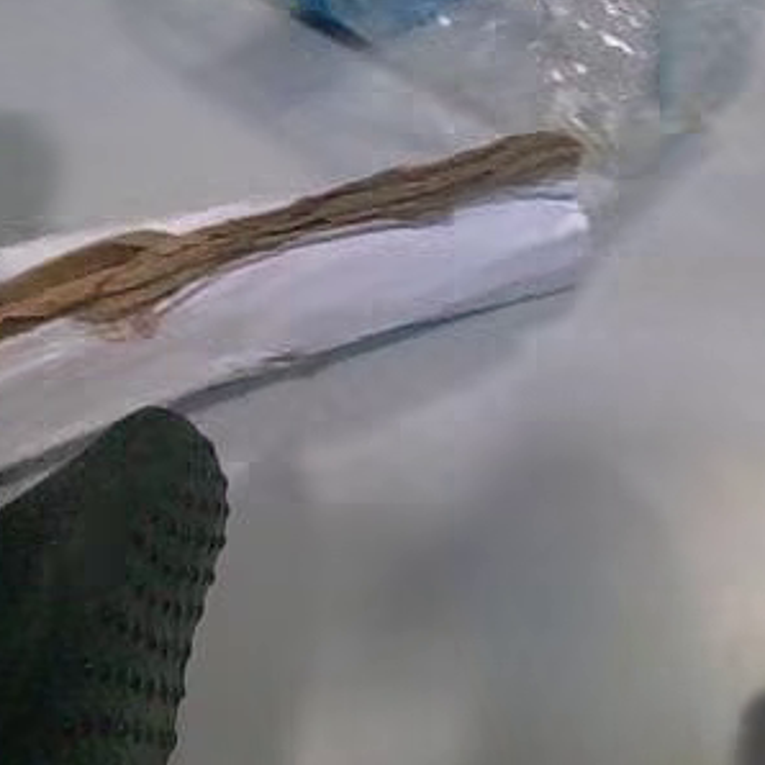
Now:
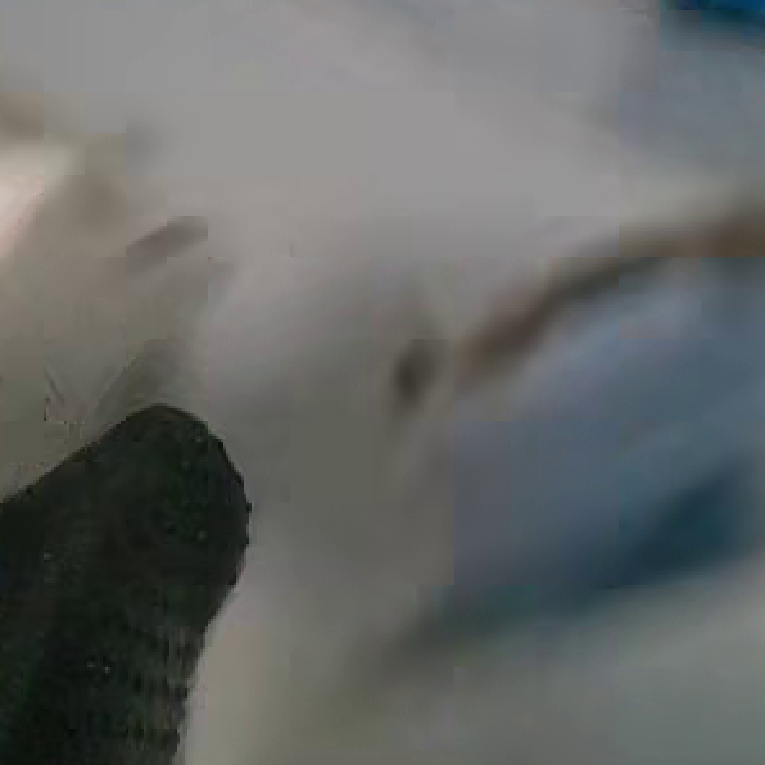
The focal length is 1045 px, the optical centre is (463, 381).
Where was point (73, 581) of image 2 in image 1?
on the gripper
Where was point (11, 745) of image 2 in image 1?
on the gripper
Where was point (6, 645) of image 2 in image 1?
on the gripper
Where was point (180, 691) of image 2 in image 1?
on the gripper
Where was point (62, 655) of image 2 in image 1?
on the gripper
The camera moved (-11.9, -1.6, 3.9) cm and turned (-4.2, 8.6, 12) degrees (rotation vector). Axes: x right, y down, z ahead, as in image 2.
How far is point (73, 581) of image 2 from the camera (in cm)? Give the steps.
Match in image 1: it moves with the camera, so can't triangulate
Depth by eye ≈ 6.8 cm
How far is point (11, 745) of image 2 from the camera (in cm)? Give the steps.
Match in image 1: it moves with the camera, so can't triangulate
Depth by eye ≈ 6.1 cm
